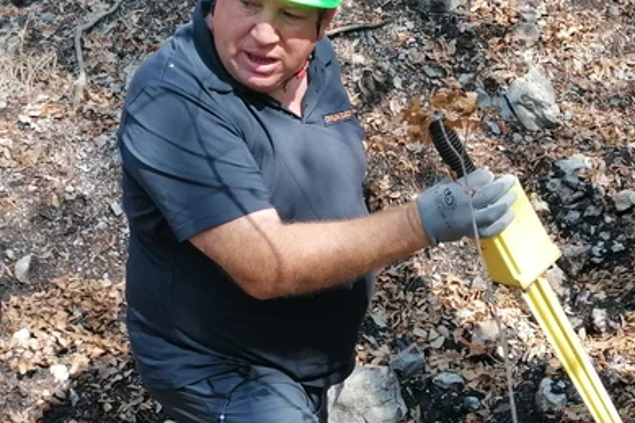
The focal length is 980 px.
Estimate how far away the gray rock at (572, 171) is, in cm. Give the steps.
Edges: (559, 174), (593, 161)
Actual span ≈ 20.8 cm
Span in the image = √((593 − 559)² + (174 − 161)²) = 36 px
Distance = focal length × actual span ÷ span in the image = 980 × 20.8 ÷ 36 = 566.2 cm
